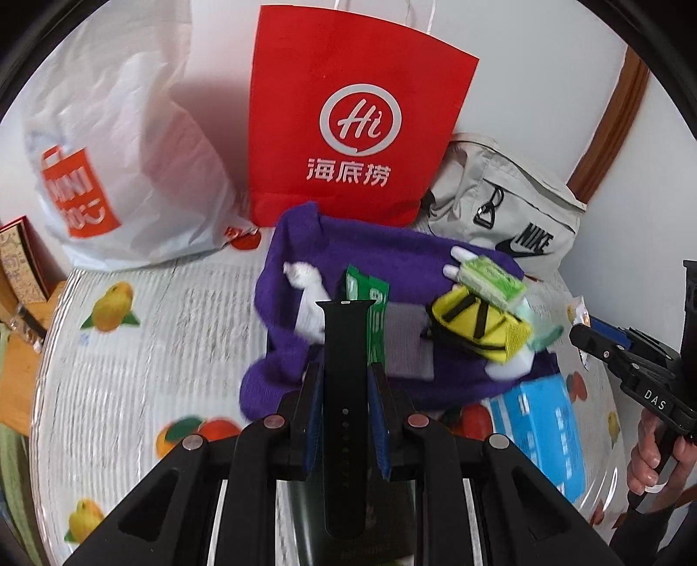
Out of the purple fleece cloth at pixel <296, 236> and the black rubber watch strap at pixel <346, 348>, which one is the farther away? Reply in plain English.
The purple fleece cloth is more distant.
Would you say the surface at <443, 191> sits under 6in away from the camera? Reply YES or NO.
NO
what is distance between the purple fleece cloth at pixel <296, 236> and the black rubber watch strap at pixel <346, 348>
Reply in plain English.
Around 7.7in.
